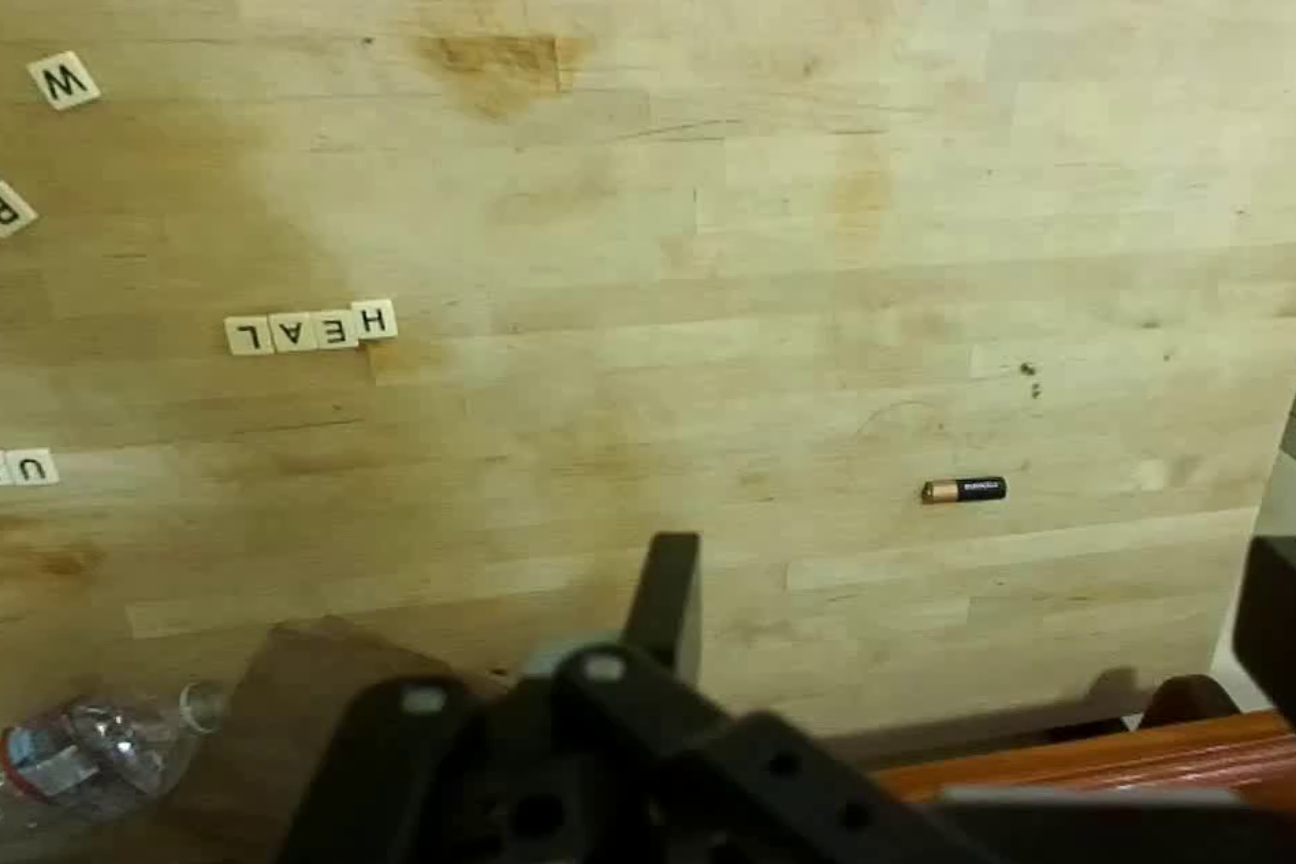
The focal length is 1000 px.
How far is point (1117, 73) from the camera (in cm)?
50.7
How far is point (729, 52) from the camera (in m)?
0.46
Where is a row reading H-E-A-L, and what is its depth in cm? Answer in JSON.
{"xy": [312, 330], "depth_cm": 48.2}
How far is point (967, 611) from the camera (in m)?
0.67
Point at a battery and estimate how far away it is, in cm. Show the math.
Pixel: (964, 490)
Edges: (920, 493), (1006, 488)
Size in pixels = sqrt((1006 - 920)**2 + (493 - 488)**2) = 86 px
Actual size ~ 5.5 cm
Distance from the camera = focal length * actual size / size in pixels = 1000 * 5.5 / 86 = 64.0 cm
